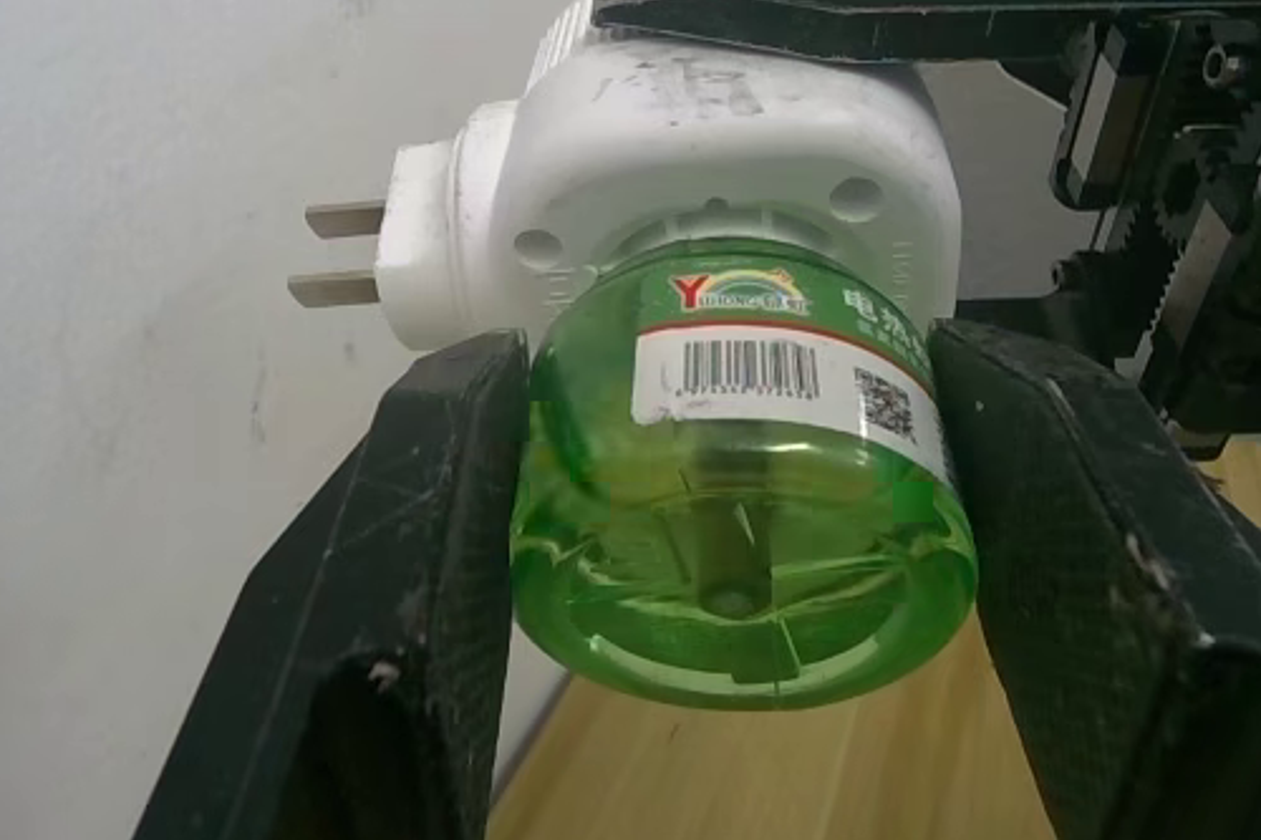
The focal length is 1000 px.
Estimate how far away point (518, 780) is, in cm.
40.2
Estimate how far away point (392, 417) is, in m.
0.075
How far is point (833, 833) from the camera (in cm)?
37.7
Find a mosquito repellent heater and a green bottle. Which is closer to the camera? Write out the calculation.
Mosquito repellent heater: pixel (692, 180), depth ≈ 9.8 cm
Green bottle: pixel (747, 495), depth ≈ 7.7 cm
Comparison: 7.7 < 9.8
Answer: green bottle
